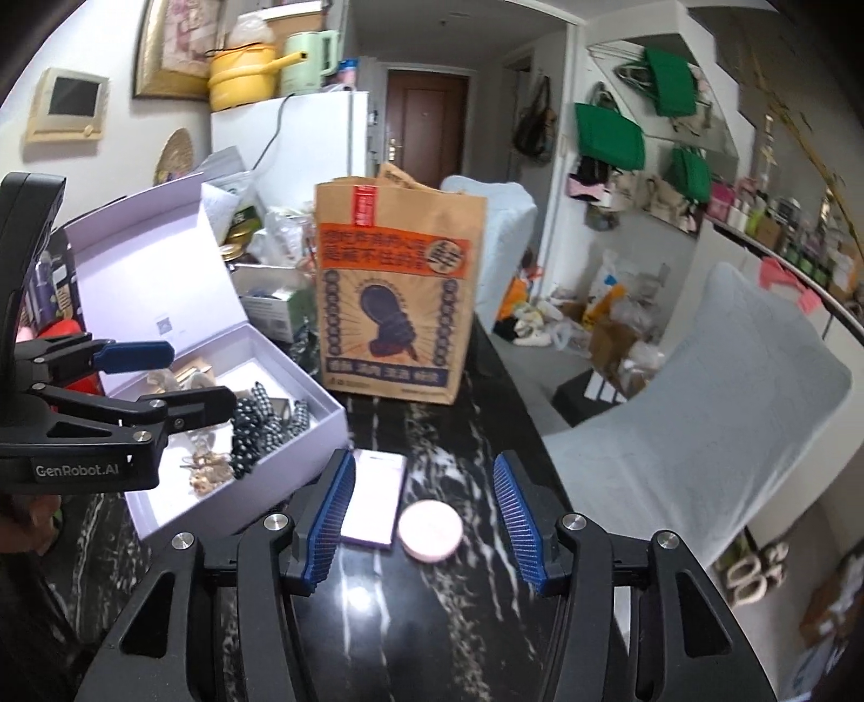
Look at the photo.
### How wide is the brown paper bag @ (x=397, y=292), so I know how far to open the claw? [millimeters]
155 millimeters

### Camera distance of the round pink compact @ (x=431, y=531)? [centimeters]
24.2 centimeters

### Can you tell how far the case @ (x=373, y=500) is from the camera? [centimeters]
26.6 centimeters

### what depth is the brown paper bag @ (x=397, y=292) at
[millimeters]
312 millimeters

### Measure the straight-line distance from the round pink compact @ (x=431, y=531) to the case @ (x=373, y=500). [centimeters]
5.7 centimeters

